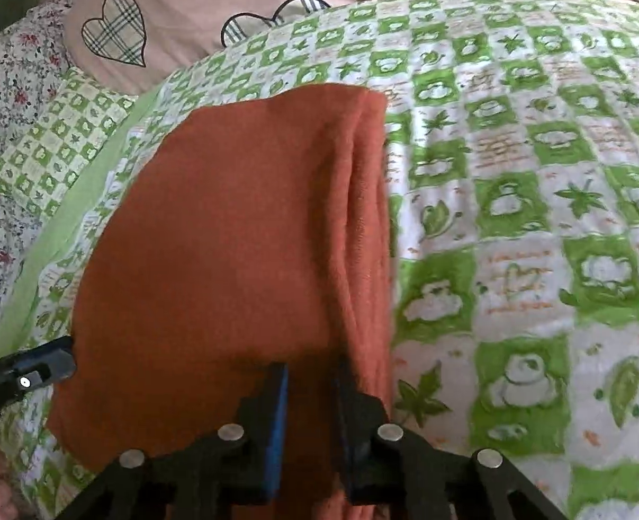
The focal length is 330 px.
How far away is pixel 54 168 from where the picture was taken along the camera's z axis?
49.2cm

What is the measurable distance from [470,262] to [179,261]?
0.146 metres

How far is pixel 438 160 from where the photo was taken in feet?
0.619

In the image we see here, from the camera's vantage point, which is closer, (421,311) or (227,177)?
(421,311)

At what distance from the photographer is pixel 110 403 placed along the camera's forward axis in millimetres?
137

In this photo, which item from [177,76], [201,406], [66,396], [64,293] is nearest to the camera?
[201,406]

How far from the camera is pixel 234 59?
409mm

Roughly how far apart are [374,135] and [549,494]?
0.591 feet

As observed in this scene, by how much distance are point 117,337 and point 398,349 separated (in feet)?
0.484

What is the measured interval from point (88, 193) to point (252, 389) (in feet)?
1.693

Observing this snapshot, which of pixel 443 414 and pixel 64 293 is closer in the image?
pixel 443 414

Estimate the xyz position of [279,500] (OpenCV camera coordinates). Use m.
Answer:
(-0.014, 0.084, 0.091)

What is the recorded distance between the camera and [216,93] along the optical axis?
37.6 cm

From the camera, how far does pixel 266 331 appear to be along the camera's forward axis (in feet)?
0.422

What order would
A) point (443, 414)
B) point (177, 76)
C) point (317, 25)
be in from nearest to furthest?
point (443, 414)
point (317, 25)
point (177, 76)

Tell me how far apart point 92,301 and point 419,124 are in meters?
0.260

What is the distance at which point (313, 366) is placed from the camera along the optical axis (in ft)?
0.381

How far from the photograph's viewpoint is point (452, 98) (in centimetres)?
21.8

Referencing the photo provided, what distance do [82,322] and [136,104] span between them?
23.78 inches

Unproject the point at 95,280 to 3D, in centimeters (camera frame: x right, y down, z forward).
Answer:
(-15.4, 1.1, 18.6)

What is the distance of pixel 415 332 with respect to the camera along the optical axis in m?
0.131

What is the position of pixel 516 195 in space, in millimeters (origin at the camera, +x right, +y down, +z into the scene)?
(100, -34, 142)

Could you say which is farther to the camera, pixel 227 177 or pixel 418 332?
pixel 227 177
